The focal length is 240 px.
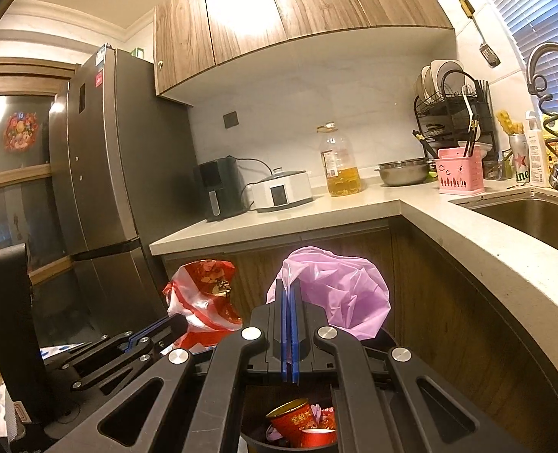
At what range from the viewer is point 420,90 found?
2.734 feet

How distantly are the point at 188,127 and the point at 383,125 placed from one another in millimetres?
1133

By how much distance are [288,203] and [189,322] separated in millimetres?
834

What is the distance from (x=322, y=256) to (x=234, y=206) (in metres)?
1.052

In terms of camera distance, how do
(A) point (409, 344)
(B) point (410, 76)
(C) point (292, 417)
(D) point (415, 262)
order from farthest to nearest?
(B) point (410, 76) → (A) point (409, 344) → (D) point (415, 262) → (C) point (292, 417)

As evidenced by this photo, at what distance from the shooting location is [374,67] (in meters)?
1.020

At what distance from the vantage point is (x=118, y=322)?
954 mm

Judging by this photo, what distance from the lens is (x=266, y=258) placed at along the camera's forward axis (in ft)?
2.669

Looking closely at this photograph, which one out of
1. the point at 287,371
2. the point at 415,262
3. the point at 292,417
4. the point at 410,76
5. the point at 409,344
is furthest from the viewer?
the point at 410,76

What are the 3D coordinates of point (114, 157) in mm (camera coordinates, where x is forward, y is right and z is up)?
(754, -666, 279)

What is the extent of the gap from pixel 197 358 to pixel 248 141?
4.361ft

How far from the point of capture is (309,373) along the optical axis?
0.066 metres

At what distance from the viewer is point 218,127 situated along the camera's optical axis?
130.4cm

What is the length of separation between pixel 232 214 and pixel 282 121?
580 millimetres

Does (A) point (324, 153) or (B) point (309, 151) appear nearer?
(A) point (324, 153)

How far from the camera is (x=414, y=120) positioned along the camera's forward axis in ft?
3.438

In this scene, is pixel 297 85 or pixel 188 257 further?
pixel 297 85

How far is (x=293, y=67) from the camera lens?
1081 millimetres

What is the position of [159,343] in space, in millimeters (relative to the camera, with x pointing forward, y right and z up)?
(137, -85, -82)

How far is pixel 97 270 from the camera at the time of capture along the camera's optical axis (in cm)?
89.4

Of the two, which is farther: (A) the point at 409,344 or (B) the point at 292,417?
(A) the point at 409,344

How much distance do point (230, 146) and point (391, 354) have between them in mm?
1386

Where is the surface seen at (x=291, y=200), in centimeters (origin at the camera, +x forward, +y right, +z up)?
(98.4, 5.1, 10.8)
